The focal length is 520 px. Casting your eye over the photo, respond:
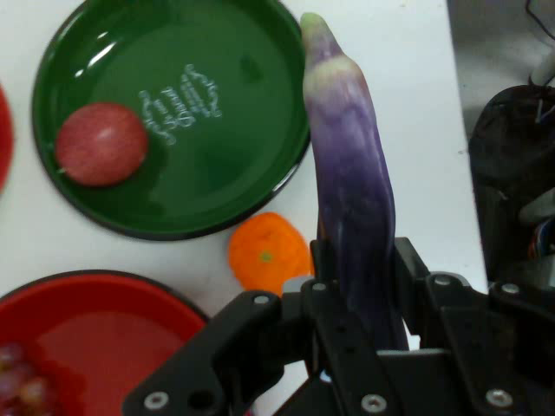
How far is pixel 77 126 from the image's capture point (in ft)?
1.242

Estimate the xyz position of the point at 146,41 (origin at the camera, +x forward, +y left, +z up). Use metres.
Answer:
(0.448, 0.112, 0.141)

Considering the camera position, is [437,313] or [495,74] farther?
[495,74]

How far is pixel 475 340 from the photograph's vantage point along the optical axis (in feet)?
0.365

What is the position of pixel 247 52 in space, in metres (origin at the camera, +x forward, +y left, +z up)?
(0.435, 0.025, 0.128)

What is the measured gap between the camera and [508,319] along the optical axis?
0.471ft

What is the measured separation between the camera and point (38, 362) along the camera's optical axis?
1.288 ft

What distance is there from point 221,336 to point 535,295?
0.285ft

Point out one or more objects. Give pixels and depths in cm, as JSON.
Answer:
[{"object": "small orange fruit", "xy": [266, 254], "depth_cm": 35.7}, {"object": "long purple eggplant", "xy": [351, 183], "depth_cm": 18.6}]

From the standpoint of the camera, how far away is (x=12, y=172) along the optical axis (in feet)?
1.418

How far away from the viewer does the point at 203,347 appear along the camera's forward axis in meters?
0.121

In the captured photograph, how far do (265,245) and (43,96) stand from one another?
0.217 meters

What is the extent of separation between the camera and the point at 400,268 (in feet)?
0.582

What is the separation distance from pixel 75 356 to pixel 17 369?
4.1 cm

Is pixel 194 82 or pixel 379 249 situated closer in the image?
pixel 379 249

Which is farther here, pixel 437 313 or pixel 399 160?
pixel 399 160

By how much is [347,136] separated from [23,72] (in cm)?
37.3

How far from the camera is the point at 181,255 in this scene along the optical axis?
1.340ft
